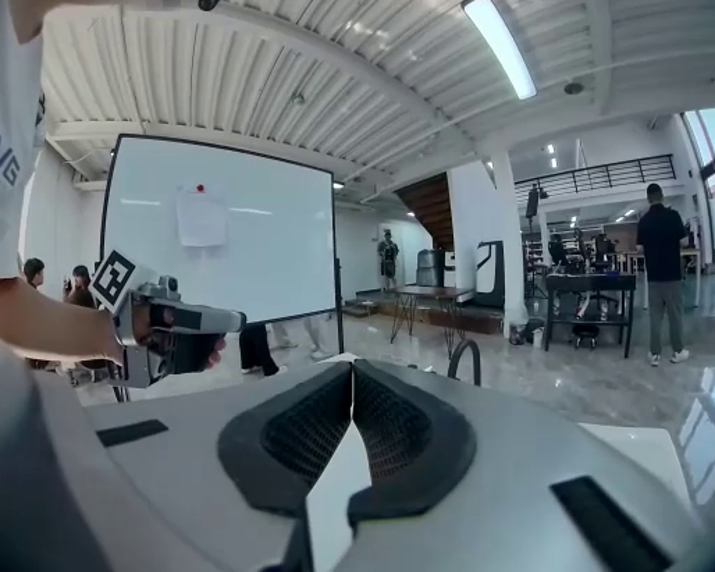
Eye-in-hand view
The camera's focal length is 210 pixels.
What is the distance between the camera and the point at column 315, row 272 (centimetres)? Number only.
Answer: 123.4
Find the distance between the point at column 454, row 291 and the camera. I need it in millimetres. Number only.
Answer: 2398
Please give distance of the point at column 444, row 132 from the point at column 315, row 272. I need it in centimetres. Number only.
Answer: 258.3
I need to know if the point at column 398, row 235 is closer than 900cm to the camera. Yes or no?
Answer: yes
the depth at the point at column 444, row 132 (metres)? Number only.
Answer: 2.225
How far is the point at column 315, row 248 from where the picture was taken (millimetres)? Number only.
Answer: 1225
